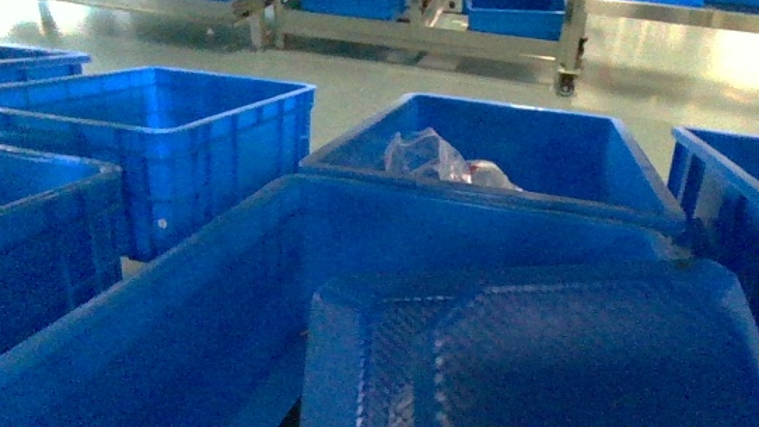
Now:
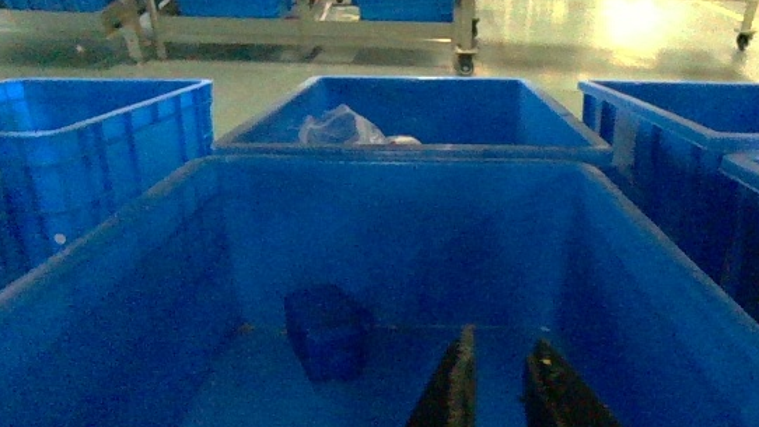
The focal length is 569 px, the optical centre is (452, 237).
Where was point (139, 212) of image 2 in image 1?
[226, 227]
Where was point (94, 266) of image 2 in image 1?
[181, 276]
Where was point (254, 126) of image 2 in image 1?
[343, 145]
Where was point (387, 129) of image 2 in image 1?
[470, 153]
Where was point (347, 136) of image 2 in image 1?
[430, 157]
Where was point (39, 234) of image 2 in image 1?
[147, 218]
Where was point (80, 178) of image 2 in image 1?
[187, 172]
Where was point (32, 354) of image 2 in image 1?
[119, 352]
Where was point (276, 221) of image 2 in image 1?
[348, 242]
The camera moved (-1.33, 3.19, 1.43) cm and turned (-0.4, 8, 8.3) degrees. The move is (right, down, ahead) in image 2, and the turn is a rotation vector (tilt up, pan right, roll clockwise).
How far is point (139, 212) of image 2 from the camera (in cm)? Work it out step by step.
Same point in image 1: (226, 227)
Lens distortion: small
Corrected for the turn = (226, 227) rotated by (0.4, -8, -8.3) degrees = (129, 263)
Disparity in y = 263 - 212 = 51 px
Pixels from centre = 263 - 237 = 26 px
Depth = (focal length · move down - pixels from centre · move ahead) / disparity = (569 · 3.19 - 26 · 1.43) / 51 = (1815.11 - 37.18) / 51 = 1777.93 / 51 = 34.9 cm
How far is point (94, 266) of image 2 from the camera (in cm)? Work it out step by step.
Same point in image 1: (181, 276)
Lens distortion: small
Corrected for the turn = (181, 276) rotated by (0.4, -8, -8.3) degrees = (86, 323)
Disparity in y = 323 - 266 = 57 px
Pixels from centre = 323 - 237 = 86 px
Depth = (focal length · move down - pixels from centre · move ahead) / disparity = (569 · 3.19 - 86 · 1.43) / 57 = (1815.11 - 122.98) / 57 = 1692.13 / 57 = 29.7 cm
